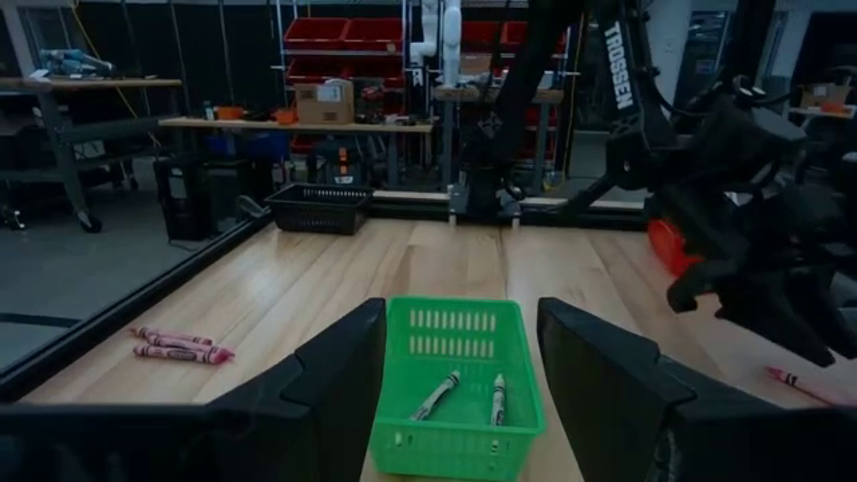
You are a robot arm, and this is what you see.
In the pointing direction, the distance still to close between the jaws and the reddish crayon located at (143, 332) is 26.0 centimetres.
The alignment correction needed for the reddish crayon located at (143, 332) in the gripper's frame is 28.6 centimetres to the left and 16.3 centimetres down.
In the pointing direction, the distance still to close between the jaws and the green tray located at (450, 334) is 23.1 centimetres.
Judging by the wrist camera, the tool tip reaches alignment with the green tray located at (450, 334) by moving down.
